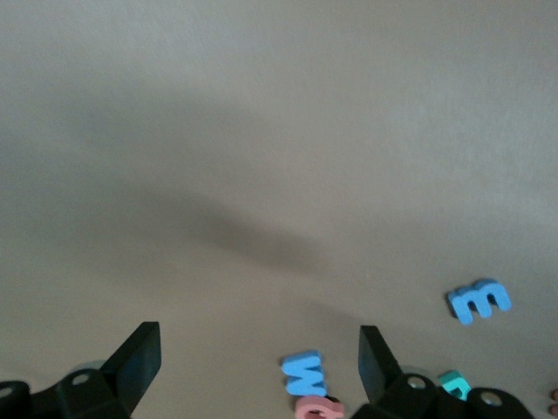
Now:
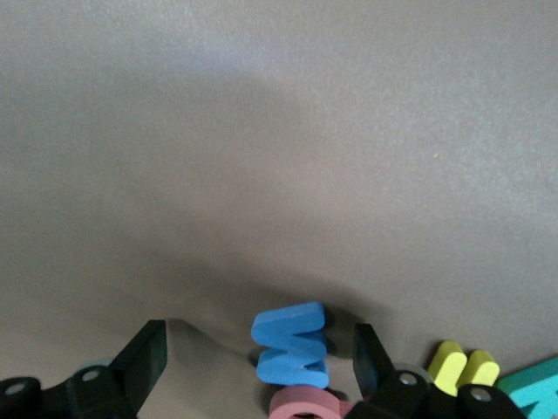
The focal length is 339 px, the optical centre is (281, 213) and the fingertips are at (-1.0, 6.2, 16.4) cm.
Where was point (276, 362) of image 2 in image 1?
[297, 383]
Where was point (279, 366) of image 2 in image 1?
[299, 385]
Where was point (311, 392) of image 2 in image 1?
[317, 399]
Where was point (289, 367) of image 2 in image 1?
[304, 386]
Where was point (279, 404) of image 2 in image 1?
[299, 406]
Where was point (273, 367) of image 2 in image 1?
[295, 387]
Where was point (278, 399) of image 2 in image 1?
[299, 403]
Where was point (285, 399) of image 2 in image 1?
[303, 403]
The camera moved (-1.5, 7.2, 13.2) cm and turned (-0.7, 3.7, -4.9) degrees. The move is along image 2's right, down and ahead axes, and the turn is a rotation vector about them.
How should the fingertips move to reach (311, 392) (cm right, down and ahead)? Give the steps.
In image 1: (317, 399)
Lens distortion: small
Corrected for the turn = (317, 399) rotated by (0.7, -3.7, 4.9) degrees = (279, 394)
Shift in x = 279 - 311 = -32 px
Pixels from centre = 279 - 281 = -2 px
Depth = (focal length · move right - pixels from centre · move ahead) / shift = (339 · (-1.5) - (-2) · 13.2) / (-32) = (-508.5 - (-26.4)) / (-32) = -482.1 / (-32) = 15.1 cm
Right of the camera = (x - centre x) · depth / focal length = (311 - 281) · 15.1 / 339 = 1.3 cm
Down from the camera = (y - centre y) · depth / focal length = (392 - 213) · 15.1 / 339 = 8.0 cm
Offset = (right, down, depth) - fingertips = (1.3, 8.0, 15.1) - (-1.0, 6.2, 16.4) = (2.3, 1.8, -1.3) cm
Would the fingertips close on that exact spot? maybe
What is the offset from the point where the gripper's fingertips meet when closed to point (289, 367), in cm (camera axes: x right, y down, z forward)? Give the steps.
In image 1: (304, 386)
Lens distortion: small
Corrected for the turn = (304, 386) rotated by (0.7, -3.7, 4.9) degrees = (267, 381)
Shift in x = 267 - 289 = -22 px
Pixels from centre = 267 - 281 = -14 px
Depth = (focal length · move right - pixels from centre · move ahead) / shift = (339 · (-1.5) - (-14) · 13.2) / (-22) = (-508.5 - (-184.8)) / (-22) = -323.7 / (-22) = 14.7 cm
Right of the camera = (x - centre x) · depth / focal length = (289 - 281) · 14.7 / 339 = 0.3 cm
Down from the camera = (y - centre y) · depth / focal length = (367 - 213) · 14.7 / 339 = 6.7 cm
Offset = (right, down, depth) - fingertips = (0.3, 6.7, 14.7) - (-1.0, 6.2, 16.4) = (1.3, 0.5, -1.7) cm
Would the fingertips close on that exact spot? yes
